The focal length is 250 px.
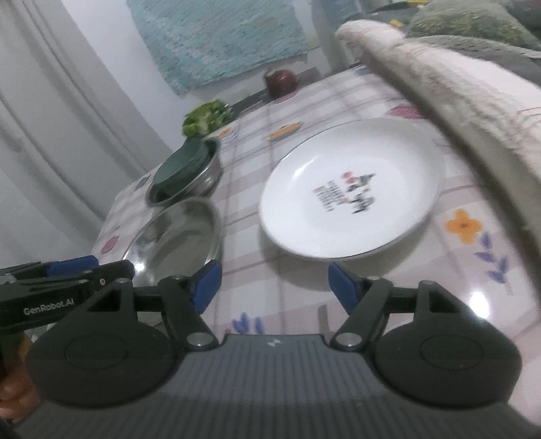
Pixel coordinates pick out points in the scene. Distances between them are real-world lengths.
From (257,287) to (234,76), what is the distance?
6.946ft

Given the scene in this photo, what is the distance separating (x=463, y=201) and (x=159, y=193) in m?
0.461

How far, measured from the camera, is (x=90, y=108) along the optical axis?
137.2 cm

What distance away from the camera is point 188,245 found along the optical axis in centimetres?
32.3

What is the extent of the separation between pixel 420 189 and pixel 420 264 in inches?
2.71

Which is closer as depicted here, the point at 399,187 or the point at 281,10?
the point at 399,187

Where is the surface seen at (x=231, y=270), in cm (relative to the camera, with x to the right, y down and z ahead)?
(-4.7, 7.1, 26.3)

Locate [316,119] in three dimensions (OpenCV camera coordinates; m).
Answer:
(0.070, -0.144, 0.404)

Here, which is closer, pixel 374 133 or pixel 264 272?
pixel 264 272

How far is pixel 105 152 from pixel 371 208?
1859mm

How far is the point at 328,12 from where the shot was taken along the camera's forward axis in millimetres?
1433

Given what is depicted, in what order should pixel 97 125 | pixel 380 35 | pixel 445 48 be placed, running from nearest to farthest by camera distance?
pixel 445 48, pixel 380 35, pixel 97 125

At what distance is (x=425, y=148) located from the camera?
208 mm

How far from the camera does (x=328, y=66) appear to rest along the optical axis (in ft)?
6.191

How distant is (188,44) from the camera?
171.8cm

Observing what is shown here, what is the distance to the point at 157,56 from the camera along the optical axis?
70.28 inches

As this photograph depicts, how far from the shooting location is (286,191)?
0.911ft

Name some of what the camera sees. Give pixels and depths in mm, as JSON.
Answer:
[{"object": "steel bowl", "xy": [206, 176], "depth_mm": 375}, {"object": "rolled pale blanket", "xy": [450, 98], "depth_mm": 237}, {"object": "steel plate", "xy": [179, 236], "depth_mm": 343}, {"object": "white plate", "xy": [352, 189], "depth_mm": 248}, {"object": "dark red teapot", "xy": [282, 79], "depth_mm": 641}]
